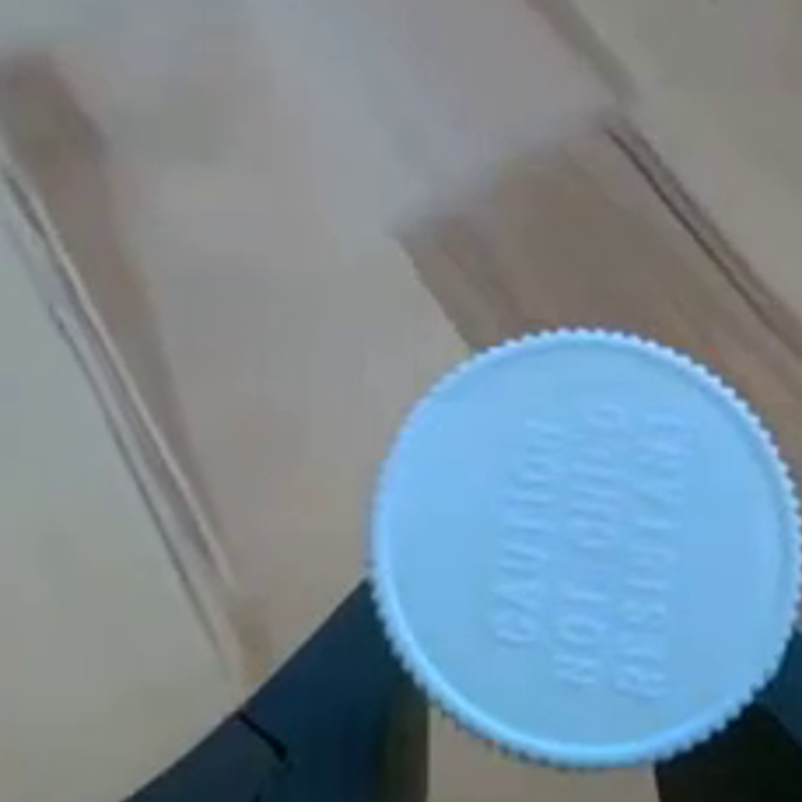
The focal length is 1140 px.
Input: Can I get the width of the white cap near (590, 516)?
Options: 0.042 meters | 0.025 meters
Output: 0.025 meters
